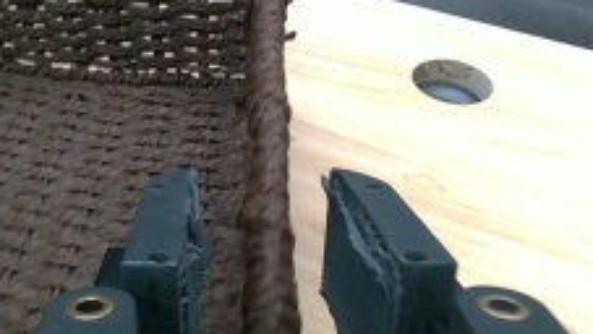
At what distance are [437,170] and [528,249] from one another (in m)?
0.061

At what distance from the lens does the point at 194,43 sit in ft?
1.029

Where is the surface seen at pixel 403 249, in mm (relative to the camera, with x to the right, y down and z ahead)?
(14, 11, 80)

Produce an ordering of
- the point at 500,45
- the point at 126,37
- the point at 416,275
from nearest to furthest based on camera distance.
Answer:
the point at 416,275 → the point at 126,37 → the point at 500,45

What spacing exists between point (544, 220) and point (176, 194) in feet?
0.817

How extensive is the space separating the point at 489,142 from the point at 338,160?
88 millimetres

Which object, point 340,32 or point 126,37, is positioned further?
point 340,32

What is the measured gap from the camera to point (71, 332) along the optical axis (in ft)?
0.198

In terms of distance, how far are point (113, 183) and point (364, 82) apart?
0.181 metres

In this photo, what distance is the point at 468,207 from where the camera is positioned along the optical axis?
0.299 metres

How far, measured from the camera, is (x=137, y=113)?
11.93 inches

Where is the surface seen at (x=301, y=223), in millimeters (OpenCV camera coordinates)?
(2, 28, 282)

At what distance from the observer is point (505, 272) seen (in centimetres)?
27.1

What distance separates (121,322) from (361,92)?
313 mm

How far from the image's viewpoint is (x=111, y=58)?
32.1 centimetres

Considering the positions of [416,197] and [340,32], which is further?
[340,32]

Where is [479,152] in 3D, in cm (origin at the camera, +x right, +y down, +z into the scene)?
(9.9, -0.8, 33.1)

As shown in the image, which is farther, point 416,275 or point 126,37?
point 126,37

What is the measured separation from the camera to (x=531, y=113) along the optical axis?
36.2cm

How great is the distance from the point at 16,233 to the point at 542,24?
5.458 ft

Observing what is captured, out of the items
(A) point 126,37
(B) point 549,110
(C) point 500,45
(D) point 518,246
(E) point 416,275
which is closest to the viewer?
(E) point 416,275

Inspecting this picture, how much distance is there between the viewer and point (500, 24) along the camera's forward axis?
1.638m

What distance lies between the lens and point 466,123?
0.350 m
